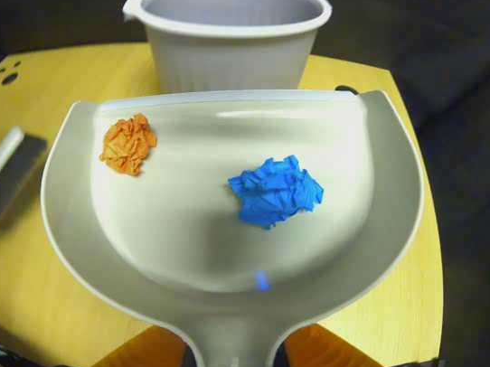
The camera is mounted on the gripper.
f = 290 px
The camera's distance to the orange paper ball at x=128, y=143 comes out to 7 inches.
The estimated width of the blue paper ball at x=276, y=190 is 2 inches.
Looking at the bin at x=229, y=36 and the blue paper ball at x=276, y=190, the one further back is the bin.
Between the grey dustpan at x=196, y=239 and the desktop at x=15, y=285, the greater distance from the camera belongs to the desktop.
